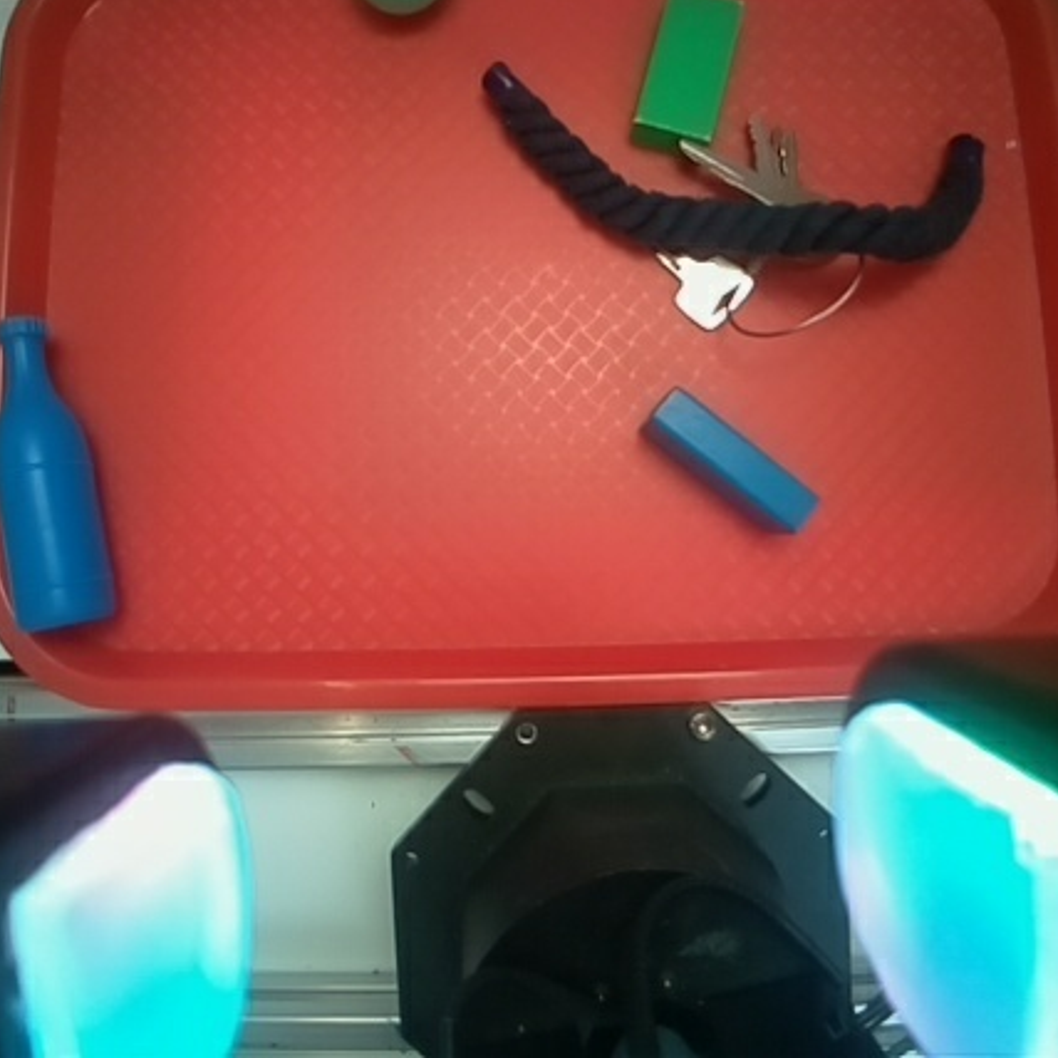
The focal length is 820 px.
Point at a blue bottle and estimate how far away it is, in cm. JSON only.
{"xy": [53, 509], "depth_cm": 27.3}
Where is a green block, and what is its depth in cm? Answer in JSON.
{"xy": [690, 65], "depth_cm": 30.6}
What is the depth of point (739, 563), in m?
0.300
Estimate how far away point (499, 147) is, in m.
0.314
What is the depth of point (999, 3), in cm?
31.7
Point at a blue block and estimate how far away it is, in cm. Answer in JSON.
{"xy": [732, 462], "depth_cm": 28.7}
